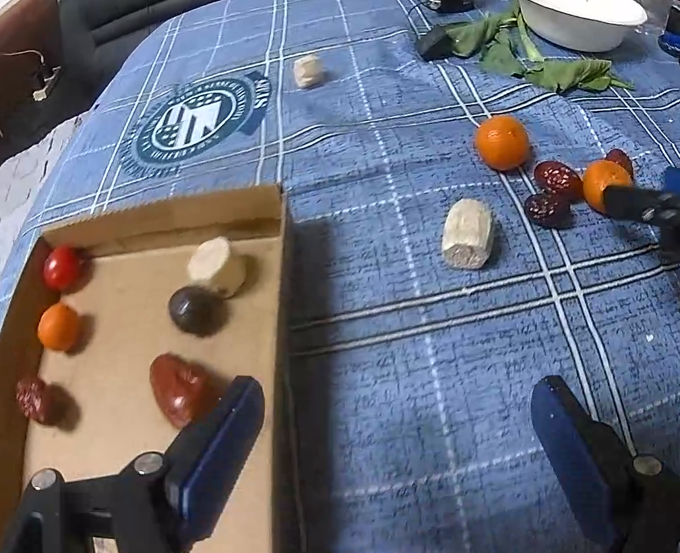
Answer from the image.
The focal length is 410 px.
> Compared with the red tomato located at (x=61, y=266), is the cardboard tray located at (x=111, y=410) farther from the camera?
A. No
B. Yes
A. No
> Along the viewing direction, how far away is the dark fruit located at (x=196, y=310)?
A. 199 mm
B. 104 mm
A. 199 mm
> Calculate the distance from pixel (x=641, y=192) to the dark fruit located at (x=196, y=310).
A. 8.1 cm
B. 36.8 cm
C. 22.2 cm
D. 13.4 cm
C. 22.2 cm
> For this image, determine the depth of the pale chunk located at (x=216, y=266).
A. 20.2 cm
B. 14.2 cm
A. 20.2 cm
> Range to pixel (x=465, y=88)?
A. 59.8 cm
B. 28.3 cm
B. 28.3 cm
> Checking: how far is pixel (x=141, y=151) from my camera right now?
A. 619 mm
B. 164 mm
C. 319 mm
C. 319 mm
